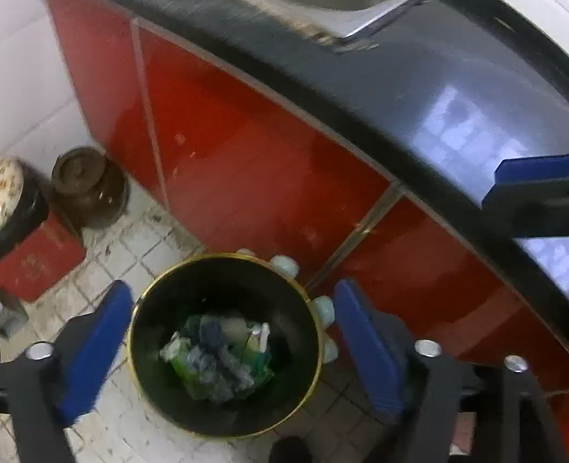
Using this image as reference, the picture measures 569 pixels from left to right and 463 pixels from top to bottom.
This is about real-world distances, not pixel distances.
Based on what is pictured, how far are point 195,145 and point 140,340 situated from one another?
0.29 m

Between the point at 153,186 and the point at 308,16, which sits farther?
the point at 153,186

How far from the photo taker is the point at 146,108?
498mm

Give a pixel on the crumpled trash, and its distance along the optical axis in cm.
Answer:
(223,358), 52.5 cm

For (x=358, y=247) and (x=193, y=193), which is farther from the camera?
(x=193, y=193)

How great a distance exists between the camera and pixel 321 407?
0.82 meters

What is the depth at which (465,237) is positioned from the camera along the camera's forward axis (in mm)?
233

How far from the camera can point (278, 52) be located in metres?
0.23

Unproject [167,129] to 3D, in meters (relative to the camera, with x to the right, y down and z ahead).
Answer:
(-0.191, -0.167, 0.506)

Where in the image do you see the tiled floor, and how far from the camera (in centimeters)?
(132, 458), 65.5 centimeters

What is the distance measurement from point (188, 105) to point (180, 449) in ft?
2.63

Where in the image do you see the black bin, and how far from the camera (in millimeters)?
(152,366), 423 millimeters

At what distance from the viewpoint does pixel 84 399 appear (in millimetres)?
64

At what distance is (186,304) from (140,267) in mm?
437

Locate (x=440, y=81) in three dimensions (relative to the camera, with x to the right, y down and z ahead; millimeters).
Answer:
(151, -133, 265)

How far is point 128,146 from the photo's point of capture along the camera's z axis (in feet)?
2.33

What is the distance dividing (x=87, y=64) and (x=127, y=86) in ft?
0.57

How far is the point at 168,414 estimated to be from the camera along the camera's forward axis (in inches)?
13.36

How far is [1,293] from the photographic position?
25.26 inches

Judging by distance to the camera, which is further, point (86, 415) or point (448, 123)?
point (86, 415)
